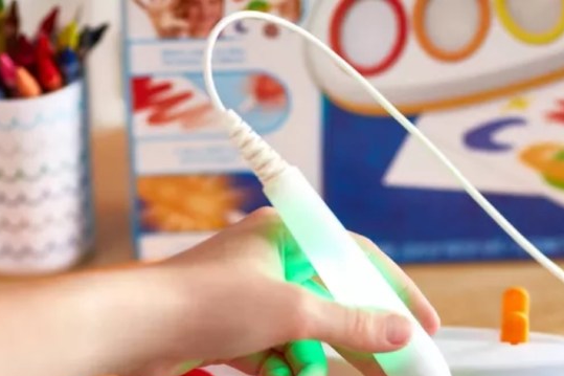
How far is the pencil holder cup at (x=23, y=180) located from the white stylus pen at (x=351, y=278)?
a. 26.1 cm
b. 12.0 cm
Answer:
a.
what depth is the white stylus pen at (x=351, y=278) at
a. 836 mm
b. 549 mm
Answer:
a.
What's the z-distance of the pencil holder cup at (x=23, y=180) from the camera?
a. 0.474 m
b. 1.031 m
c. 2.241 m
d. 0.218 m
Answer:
b.
